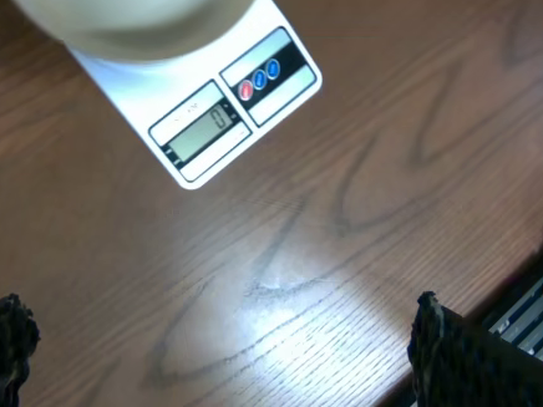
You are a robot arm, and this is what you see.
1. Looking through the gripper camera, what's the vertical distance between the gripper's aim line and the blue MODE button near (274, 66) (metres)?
up 0.012 m
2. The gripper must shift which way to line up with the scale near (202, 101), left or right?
left
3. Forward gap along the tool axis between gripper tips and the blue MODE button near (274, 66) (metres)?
0.270 m
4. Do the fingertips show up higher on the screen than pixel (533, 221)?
no
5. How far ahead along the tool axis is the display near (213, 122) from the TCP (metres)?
0.244 m
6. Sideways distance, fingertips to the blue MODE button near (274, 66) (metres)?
right 0.039 m
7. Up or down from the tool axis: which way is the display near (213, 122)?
down
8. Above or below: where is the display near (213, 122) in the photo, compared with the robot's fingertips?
above
